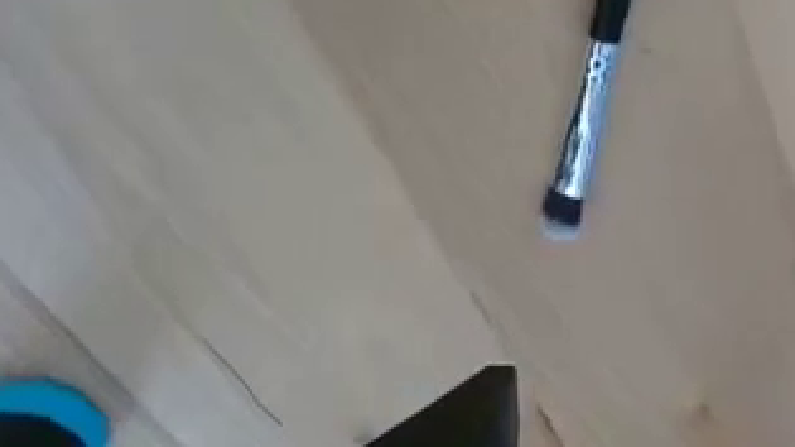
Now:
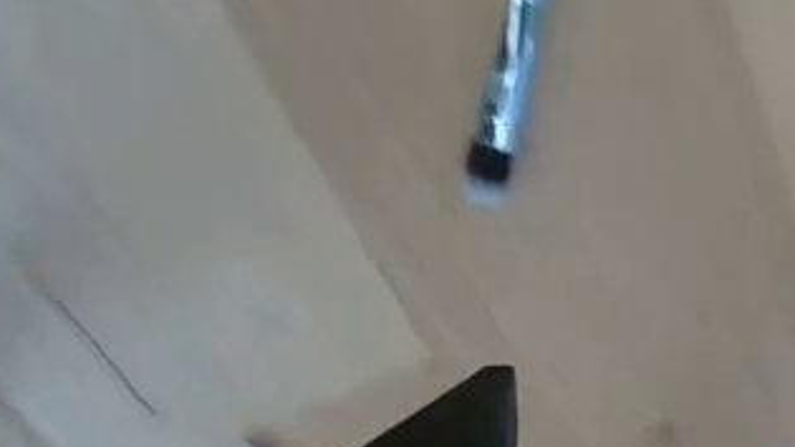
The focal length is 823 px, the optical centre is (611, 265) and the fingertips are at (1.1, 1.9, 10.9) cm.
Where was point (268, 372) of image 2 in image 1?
[373, 384]
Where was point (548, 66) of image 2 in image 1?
[613, 126]
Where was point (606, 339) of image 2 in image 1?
[656, 340]
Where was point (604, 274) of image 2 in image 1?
[656, 288]
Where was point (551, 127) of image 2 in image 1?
[614, 174]
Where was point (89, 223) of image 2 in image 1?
[230, 275]
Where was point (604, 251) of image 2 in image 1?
[656, 270]
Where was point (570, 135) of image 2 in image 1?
[631, 180]
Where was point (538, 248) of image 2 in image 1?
[602, 271]
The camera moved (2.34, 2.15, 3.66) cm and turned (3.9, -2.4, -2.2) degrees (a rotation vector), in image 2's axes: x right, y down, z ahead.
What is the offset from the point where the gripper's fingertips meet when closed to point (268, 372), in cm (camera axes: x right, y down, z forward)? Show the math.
Same point in image 1: (373, 384)
Lens distortion: small
With the camera's turn undone = (373, 384) rotated by (-3.9, 2.4, 2.2) degrees = (402, 432)
Disparity in x = 402 - 268 = 134 px
Pixels from centre = 402 - 611 = -209 px
Depth = (focal length · move right - pixels from centre · move ahead) / disparity = (823 · 2.34 - (-209) · 3.66) / 134 = (1925.82 - (-764.94)) / 134 = 2690.76 / 134 = 20.1 cm
Right of the camera = (x - centre x) · depth / focal length = (268 - 611) · 20.1 / 823 = -8.4 cm
Down from the camera = (y - centre y) · depth / focal length = (372 - 265) · 20.1 / 823 = 2.6 cm
Offset = (right, down, depth) - fingertips = (-8.4, 2.6, 20.1) - (1.1, 1.9, 10.9) = (-9.5, 0.7, 9.2) cm
Would closing now pinch that exact spot? no
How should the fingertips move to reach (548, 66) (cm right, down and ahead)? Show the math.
Same point in image 1: (613, 126)
Lens distortion: small
With the camera's turn undone = (613, 126) rotated by (-3.9, 2.4, 2.2) degrees = (652, 184)
Disparity in y = 184 - 66 = 118 px
Pixels from centre = 184 - 265 = -81 px
Depth = (focal length · move down - pixels from centre · move ahead) / disparity = (823 · 2.15 - (-81) · 3.66) / 118 = (1769.45 - (-296.46)) / 118 = 2065.91 / 118 = 17.5 cm
Right of the camera = (x - centre x) · depth / focal length = (548 - 611) · 17.5 / 823 = -1.3 cm
Down from the camera = (y - centre y) · depth / focal length = (66 - 265) · 17.5 / 823 = -4.2 cm
Offset = (right, down, depth) - fingertips = (-1.3, -4.2, 17.5) - (1.1, 1.9, 10.9) = (-2.4, -6.1, 6.6) cm
Would closing now pinch that exact spot? no
